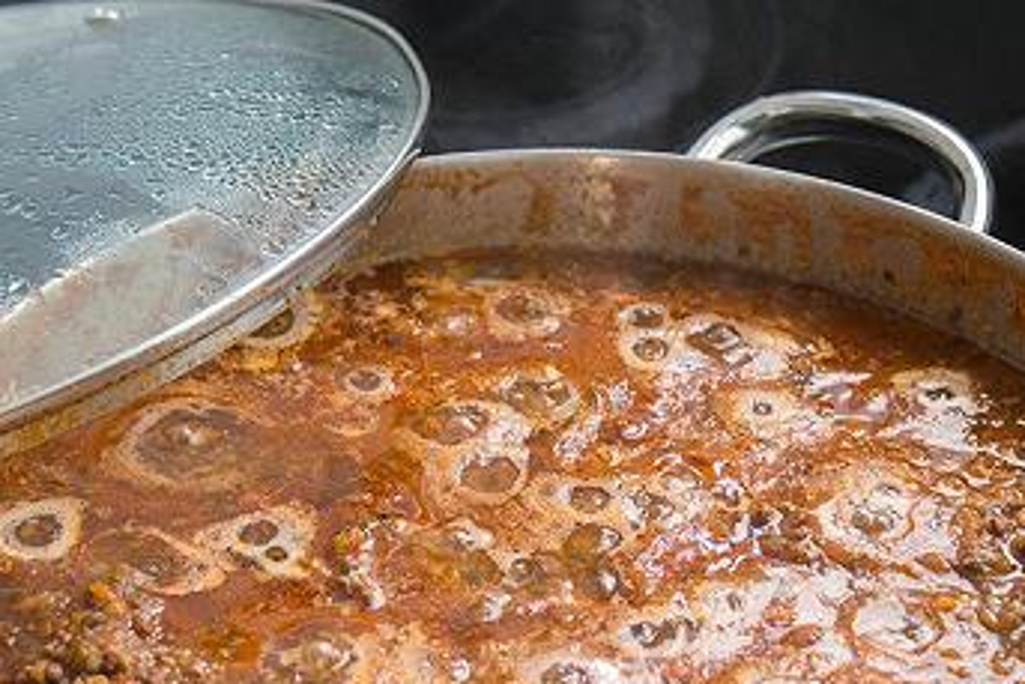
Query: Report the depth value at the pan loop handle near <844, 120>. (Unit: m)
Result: 0.920 m.
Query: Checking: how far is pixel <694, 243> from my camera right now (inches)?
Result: 35.9 in.
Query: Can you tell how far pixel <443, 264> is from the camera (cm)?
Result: 91.9 cm.
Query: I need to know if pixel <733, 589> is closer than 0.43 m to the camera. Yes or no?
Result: No.
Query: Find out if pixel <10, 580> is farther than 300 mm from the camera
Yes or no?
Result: Yes.
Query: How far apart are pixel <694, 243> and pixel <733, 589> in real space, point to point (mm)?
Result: 129 mm.
